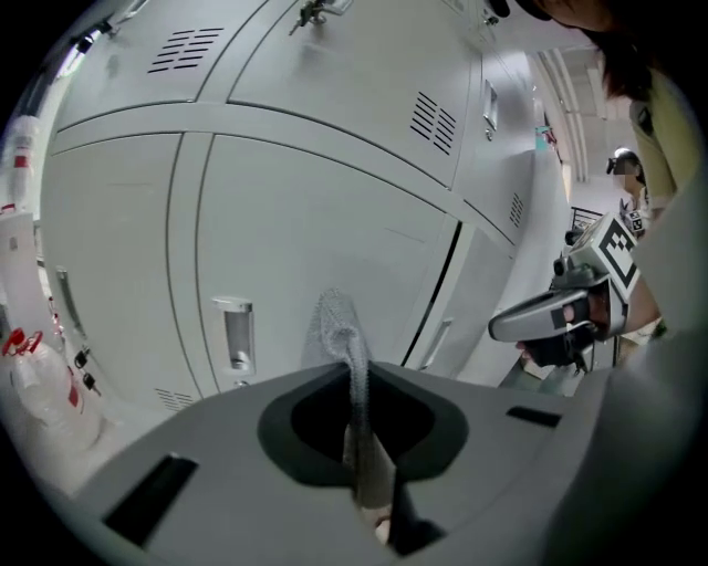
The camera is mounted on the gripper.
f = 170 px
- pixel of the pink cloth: no pink cloth in this image
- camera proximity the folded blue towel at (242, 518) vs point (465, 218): no folded blue towel in view
- distance camera to point (383, 159): 141 mm
- camera-to-point (227, 352) distance: 153 mm
- locker doors position in the image: (310, 210)
